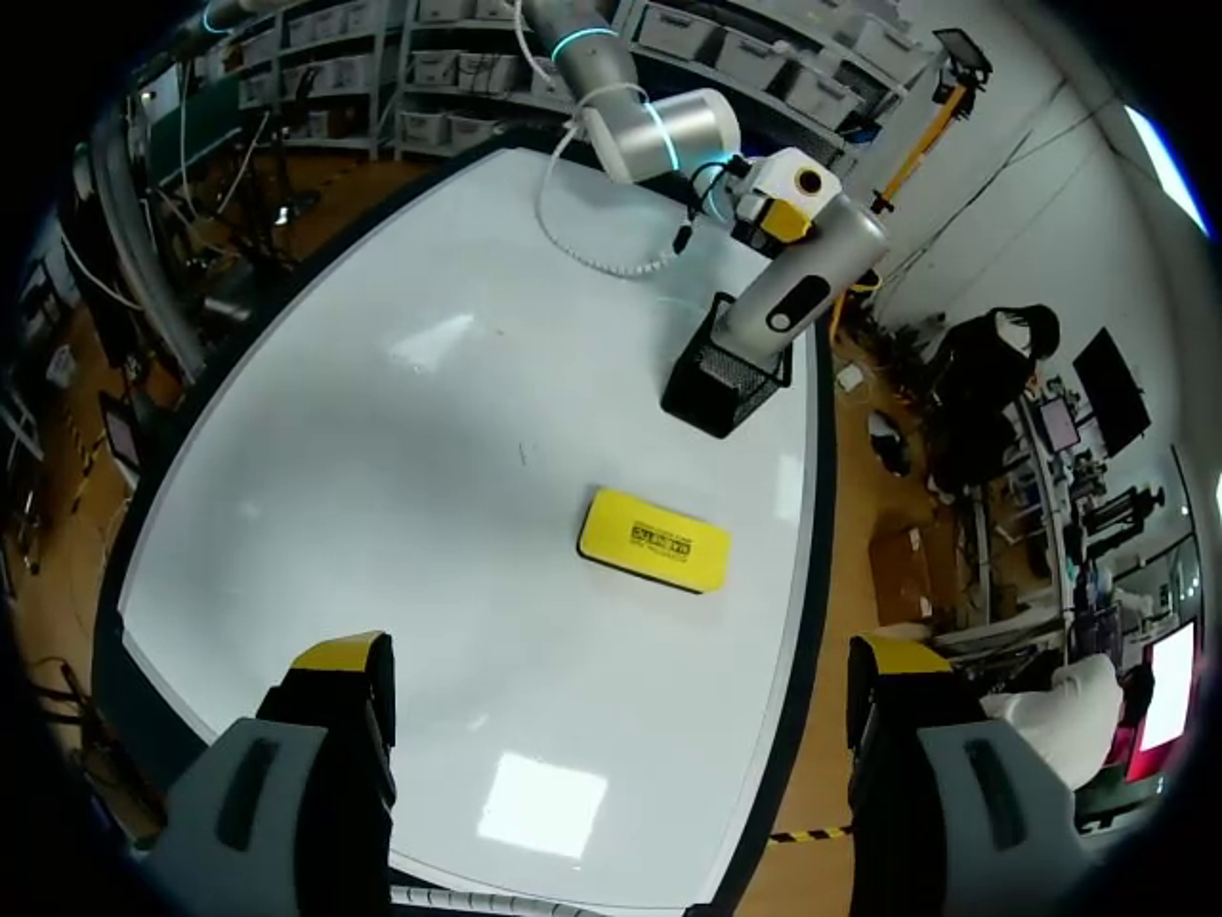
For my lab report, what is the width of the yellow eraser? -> The width across the yellow eraser works out to 5.1 cm.
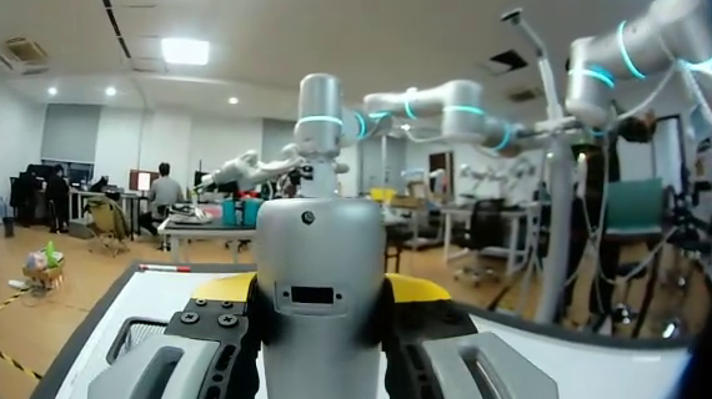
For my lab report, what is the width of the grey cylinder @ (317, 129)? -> The width across the grey cylinder @ (317, 129) works out to 9.5 cm.
